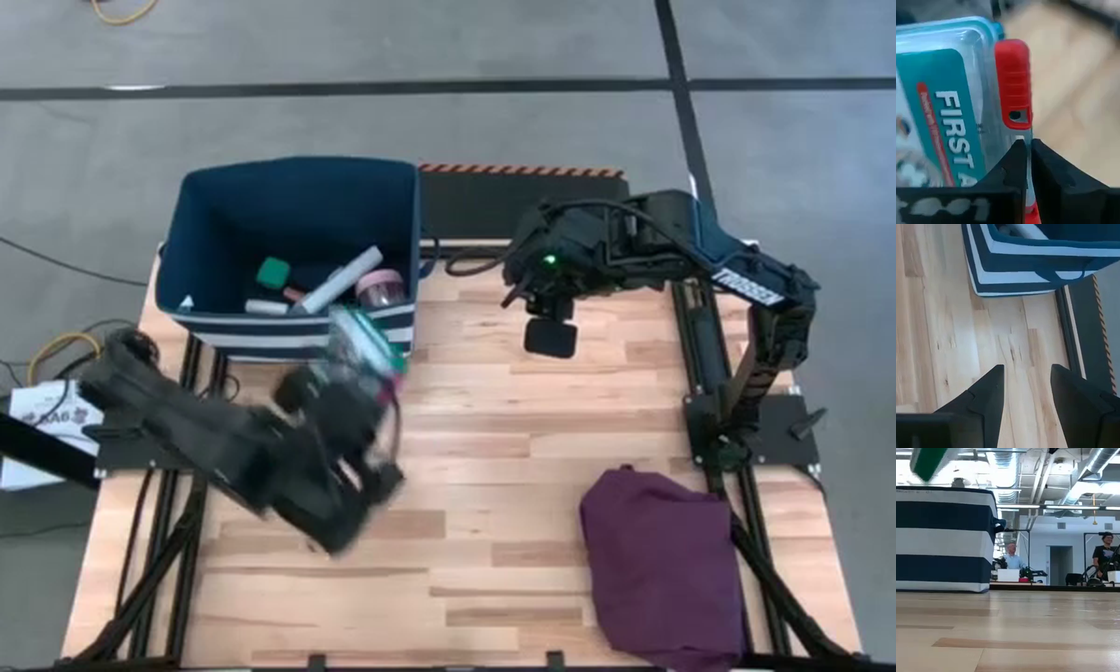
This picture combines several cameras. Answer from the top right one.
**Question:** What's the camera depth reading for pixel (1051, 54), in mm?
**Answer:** 545

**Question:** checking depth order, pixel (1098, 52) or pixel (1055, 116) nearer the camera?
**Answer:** pixel (1055, 116)

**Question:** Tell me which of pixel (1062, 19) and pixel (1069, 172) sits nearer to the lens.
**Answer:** pixel (1069, 172)

